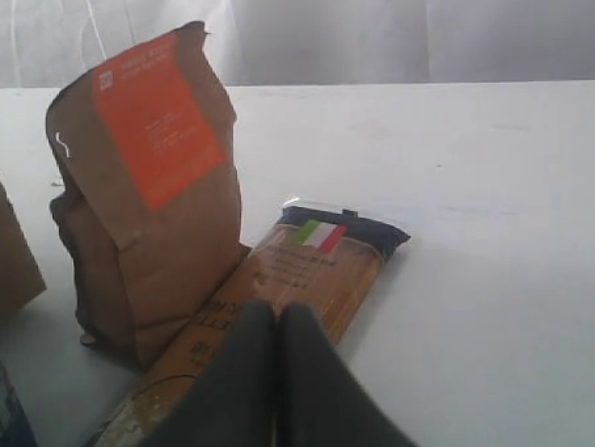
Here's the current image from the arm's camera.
> Depth of the spaghetti packet @ (316, 252) from the viewer in cm? Round it.
42 cm
> Depth of the pouch @ (152, 193) from the viewer in cm? Round it.
34 cm
> Depth of the surface at (480, 9) from the viewer in cm? Round it.
74 cm
> Depth of the surface at (465, 425) from the viewer in cm? Round it.
33 cm
> Depth of the surface at (531, 154) from the viewer in cm? Round it.
55 cm
> Depth of the surface at (0, 79) from the viewer in cm? Round it.
96 cm
> From this vantage point, how far off is the surface at (568, 283) in cm? Round it.
40 cm
